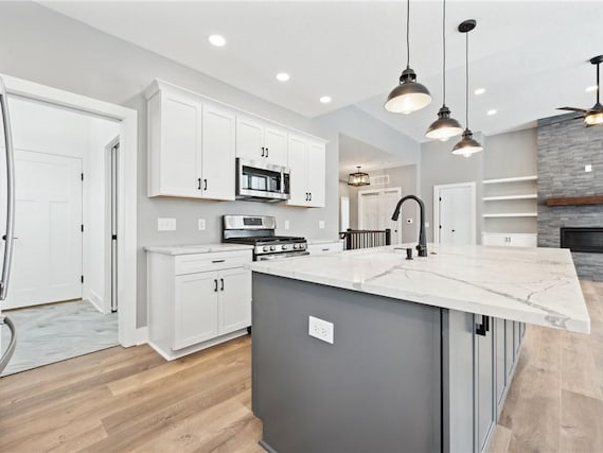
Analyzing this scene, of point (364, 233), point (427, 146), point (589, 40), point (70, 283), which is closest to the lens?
point (589, 40)

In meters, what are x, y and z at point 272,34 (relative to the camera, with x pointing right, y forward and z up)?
(-0.24, 2.43, 1.64)

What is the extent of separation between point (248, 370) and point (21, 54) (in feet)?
9.42

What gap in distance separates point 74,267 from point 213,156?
9.41 ft

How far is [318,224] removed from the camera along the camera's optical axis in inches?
176

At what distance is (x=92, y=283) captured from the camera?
396cm

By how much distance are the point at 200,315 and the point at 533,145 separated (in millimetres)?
7331

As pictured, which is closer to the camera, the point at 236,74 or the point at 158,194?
the point at 158,194

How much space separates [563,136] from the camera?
5573 mm

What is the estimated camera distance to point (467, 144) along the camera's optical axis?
2696 mm

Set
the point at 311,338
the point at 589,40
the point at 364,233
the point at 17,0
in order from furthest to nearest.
the point at 364,233
the point at 589,40
the point at 17,0
the point at 311,338

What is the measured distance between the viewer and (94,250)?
13.2ft

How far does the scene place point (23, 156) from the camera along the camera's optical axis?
3.63 meters

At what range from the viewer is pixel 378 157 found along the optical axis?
6459 mm

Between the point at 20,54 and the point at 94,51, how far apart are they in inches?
19.8

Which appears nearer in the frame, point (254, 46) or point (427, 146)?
point (254, 46)

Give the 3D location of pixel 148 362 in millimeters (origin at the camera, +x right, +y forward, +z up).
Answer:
(-1225, 2292, -1090)

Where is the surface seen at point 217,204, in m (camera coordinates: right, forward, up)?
(-0.94, 3.22, 0.25)

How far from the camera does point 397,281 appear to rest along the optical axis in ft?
3.31

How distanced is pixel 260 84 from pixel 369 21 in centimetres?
143

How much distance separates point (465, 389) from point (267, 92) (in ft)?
11.4

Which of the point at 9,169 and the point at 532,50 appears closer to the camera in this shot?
the point at 9,169

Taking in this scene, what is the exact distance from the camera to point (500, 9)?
2.13 meters
